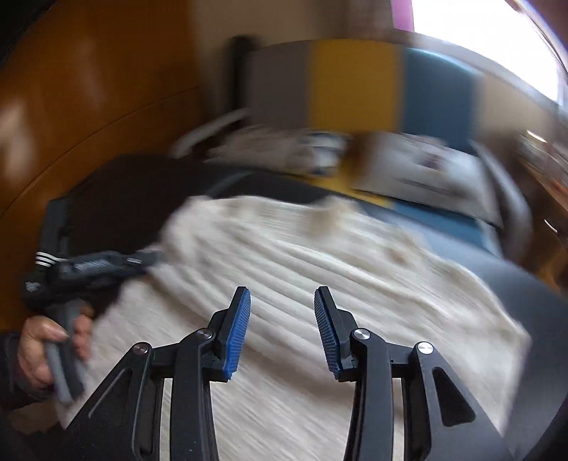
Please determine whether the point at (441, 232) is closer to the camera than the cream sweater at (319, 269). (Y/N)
N
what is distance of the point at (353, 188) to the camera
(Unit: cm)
Roughly 66.4 centimeters from the viewpoint.
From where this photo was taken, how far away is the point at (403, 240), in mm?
Somewhere near 233 millimeters.
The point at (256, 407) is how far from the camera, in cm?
Looks like 13.4 centimeters.
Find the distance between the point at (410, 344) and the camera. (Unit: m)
Roughly 0.142 meters from the viewpoint.
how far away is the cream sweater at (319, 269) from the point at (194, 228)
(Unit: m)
Somewhere around 0.163 meters.
